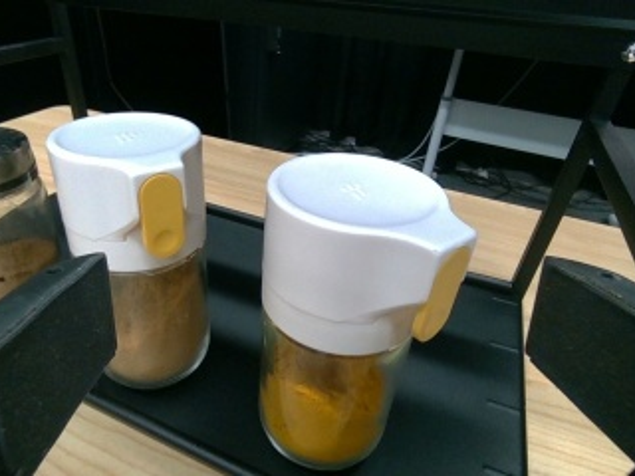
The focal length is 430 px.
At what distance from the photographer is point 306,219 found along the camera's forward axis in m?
0.113

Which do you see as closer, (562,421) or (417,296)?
(417,296)

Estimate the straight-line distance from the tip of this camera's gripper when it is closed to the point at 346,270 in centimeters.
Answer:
0.9

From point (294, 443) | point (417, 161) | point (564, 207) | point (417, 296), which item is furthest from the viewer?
point (417, 161)

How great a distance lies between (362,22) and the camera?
0.186 m

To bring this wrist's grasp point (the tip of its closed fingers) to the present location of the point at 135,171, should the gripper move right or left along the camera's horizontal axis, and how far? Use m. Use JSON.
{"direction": "left", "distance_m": 0.054}

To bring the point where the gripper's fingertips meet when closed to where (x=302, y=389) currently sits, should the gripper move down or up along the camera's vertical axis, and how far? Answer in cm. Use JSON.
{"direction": "down", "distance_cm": 4.6}

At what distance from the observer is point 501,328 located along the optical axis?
0.255m

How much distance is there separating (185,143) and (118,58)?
1244 millimetres

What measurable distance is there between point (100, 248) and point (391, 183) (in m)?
0.101

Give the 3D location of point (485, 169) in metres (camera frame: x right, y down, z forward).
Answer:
(0.687, -0.283, 1.842)

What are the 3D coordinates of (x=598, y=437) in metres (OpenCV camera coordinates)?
(0.125, 0.089, 0.203)

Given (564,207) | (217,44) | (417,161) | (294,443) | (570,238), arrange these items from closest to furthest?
(294,443) → (564,207) → (570,238) → (217,44) → (417,161)

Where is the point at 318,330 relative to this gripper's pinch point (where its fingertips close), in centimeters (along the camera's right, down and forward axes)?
(0.1, 2.1, 1.6)

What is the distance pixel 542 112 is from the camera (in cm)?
155.8

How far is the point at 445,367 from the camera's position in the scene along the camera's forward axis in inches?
8.96

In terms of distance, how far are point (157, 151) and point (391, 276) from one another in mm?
85

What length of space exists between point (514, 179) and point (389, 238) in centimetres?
185.7

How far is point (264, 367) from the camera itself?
0.161m

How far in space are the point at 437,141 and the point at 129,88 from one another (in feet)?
3.401

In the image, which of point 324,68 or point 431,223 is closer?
point 431,223

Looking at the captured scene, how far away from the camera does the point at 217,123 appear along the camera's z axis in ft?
4.624

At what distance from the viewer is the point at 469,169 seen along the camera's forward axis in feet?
6.045

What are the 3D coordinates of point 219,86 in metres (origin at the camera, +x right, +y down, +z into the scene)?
(-0.314, -0.484, 1.351)

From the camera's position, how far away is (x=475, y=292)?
28.1cm

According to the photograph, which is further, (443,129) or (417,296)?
(443,129)

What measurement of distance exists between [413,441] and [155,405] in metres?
0.115
